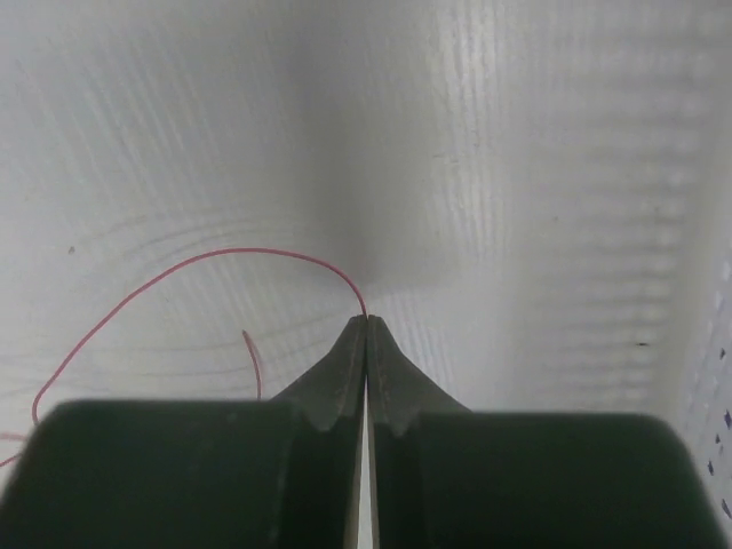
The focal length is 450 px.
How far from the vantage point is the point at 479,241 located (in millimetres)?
152

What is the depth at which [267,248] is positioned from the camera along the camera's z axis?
15.5 cm

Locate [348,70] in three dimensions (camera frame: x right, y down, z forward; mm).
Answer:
(-5, -60, 127)

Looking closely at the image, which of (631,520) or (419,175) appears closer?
(631,520)

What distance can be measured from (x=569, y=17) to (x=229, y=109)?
0.099 meters

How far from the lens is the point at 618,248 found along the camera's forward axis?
0.500 ft

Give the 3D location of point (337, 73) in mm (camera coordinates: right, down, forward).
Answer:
(-8, -59, 128)

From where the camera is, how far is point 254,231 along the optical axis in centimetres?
15.2

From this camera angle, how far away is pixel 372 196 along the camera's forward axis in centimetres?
14.5

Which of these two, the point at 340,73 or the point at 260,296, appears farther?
the point at 260,296

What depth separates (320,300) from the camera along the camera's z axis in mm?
165

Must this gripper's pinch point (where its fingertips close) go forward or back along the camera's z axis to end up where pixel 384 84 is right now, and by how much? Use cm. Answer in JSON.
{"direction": "back", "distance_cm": 2.1}

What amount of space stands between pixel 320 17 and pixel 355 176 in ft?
0.148

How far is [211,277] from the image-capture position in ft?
0.529

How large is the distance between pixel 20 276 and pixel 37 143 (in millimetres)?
53

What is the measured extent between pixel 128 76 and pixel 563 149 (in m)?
0.131

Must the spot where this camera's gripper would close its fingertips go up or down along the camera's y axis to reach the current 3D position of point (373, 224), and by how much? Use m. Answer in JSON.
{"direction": "up", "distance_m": 0.036}

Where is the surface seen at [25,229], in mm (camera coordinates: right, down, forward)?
(-118, -18, 153)

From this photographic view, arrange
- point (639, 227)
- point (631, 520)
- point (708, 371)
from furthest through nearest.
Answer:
1. point (708, 371)
2. point (639, 227)
3. point (631, 520)

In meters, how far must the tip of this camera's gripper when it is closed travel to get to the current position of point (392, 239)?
0.033

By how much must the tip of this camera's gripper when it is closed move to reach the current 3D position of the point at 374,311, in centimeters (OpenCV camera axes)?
(0.4, -0.6, 1.8)

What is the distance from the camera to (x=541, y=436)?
1.25 inches

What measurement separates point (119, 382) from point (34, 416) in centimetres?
5.0

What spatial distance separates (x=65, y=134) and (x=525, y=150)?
143 mm

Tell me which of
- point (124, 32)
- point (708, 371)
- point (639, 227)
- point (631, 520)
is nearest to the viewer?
point (631, 520)

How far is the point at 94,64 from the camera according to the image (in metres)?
0.128
